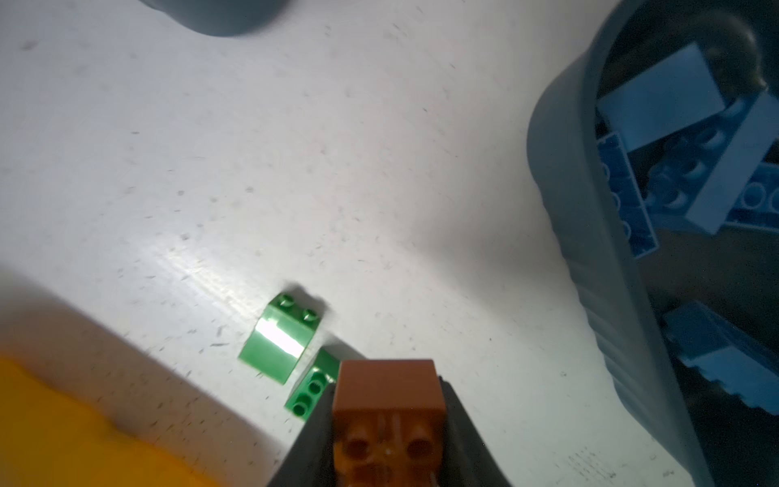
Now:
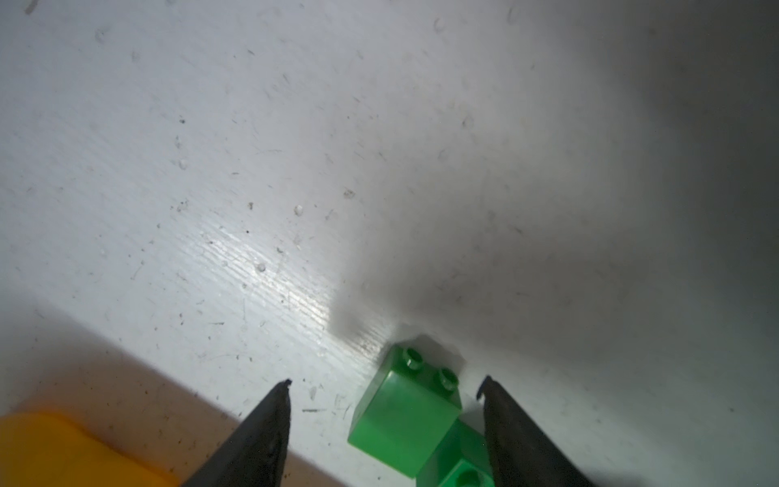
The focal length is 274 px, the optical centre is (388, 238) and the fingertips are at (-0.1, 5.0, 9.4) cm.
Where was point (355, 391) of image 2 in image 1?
[250, 329]
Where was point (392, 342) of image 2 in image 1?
[277, 293]
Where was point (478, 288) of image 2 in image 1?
[333, 256]
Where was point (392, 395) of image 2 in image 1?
[269, 322]
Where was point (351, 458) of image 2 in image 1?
[247, 383]
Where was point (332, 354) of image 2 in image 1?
[234, 301]
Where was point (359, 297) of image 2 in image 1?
[256, 260]
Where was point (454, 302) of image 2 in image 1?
[318, 265]
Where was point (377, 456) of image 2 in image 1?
[260, 368]
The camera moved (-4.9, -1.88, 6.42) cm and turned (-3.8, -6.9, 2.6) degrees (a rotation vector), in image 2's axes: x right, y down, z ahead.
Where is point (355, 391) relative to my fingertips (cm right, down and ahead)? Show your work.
Same point in image 1: (250, 329)
Lens distortion: small
Without the rotation = (250, 329) rotated by (3.8, 6.9, -2.6) degrees = (295, 310)
Shift in y = 310 - 391 = -81 px
Pixels from centre = 310 - 238 = 72 px
Depth = (focal length · move down - pixels from centre · move ahead) / shift = (274 · (-1.88) - 72 · 6.42) / (-81) = (-515.12 - 462.24) / (-81) = -977.36 / (-81) = 12.1 cm
Right of the camera ≈ -1.5 cm
Down from the camera ≈ 6.3 cm
Offset = (right, down, depth) - fingertips = (-1.5, 6.3, 12.1) - (-0.1, 5.0, 9.4) = (-1.4, 1.3, 2.7) cm
Would the fingertips close on that exact spot? no
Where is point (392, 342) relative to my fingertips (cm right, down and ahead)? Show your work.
Same point in image 1: (277, 293)
Lens distortion: small
Without the rotation = (277, 293) rotated by (3.8, 6.9, -2.6) degrees = (317, 277)
Shift in x = 317 - 392 = -75 px
Pixels from centre = 317 - 388 = -71 px
Depth = (focal length · move right - pixels from centre · move ahead) / shift = (274 · (-4.9) - (-71) · 6.42) / (-75) = (-1342.6 - (-455.82)) / (-75) = -886.78 / (-75) = 11.8 cm
Right of the camera ≈ 0.2 cm
Down from the camera ≈ 4.2 cm
Offset = (right, down, depth) - fingertips = (0.2, 4.2, 11.8) - (-0.1, 5.0, 9.4) = (0.3, -0.8, 2.4) cm
Would the fingertips close on that exact spot? no
